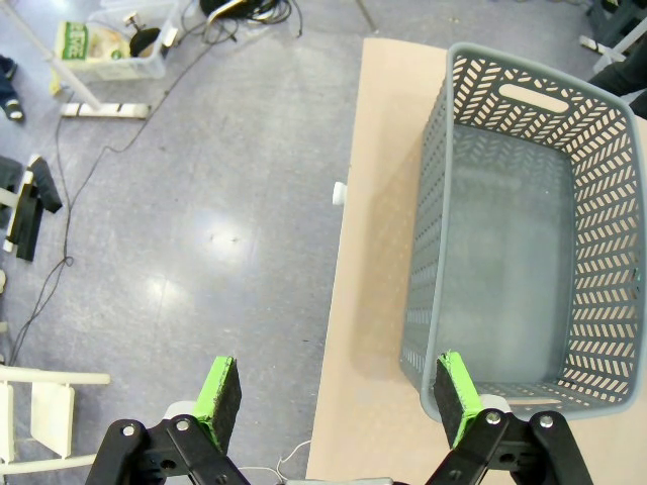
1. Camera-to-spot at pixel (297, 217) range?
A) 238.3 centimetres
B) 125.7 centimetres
B)
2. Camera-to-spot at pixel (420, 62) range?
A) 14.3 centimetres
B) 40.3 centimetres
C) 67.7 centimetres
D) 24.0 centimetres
B)
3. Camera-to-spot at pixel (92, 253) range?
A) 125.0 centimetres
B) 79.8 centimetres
A)
